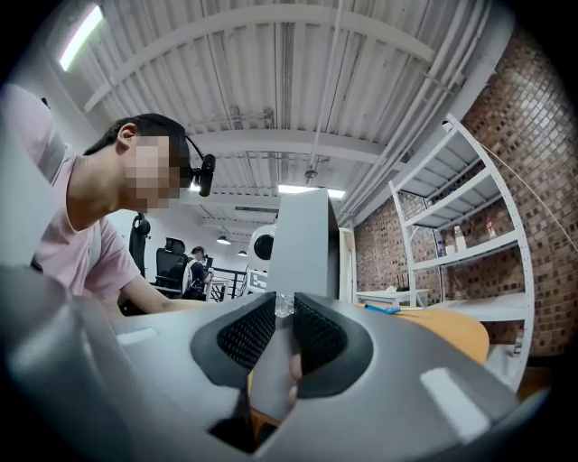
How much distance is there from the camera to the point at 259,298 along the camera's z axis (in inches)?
3.63

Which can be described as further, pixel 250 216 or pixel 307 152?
pixel 250 216

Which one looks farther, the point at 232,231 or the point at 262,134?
the point at 232,231

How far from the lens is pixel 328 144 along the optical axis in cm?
169.3

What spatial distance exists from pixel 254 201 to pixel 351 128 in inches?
104.39

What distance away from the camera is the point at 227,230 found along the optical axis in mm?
4689

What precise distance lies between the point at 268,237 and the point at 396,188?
1.448 m

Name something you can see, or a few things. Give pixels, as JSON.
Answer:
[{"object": "blue pen", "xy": [384, 310]}]

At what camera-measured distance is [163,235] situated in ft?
9.652

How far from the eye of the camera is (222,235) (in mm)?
4604

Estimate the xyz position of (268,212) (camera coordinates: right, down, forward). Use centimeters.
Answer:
(-60.4, -44.7, 386.2)

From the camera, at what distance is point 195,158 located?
2.244 m

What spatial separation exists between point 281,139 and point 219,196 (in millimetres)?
2498

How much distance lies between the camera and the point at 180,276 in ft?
4.128

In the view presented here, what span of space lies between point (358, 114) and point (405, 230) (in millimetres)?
1625

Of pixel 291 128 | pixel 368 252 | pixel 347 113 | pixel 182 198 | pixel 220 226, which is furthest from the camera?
pixel 220 226

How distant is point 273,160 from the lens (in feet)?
7.730

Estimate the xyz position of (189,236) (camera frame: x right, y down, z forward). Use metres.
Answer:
(-3.352, 0.294, 3.948)
